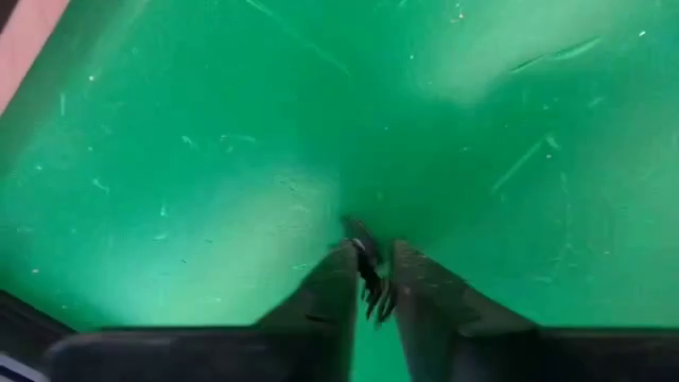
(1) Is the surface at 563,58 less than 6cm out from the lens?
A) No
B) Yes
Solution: A
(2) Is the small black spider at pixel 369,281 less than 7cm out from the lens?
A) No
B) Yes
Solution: A
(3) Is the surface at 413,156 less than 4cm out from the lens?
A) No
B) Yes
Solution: A
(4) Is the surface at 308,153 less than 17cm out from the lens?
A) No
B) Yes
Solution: B
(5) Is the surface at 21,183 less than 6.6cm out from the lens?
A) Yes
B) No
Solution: B
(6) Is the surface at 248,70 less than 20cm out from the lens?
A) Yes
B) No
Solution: A
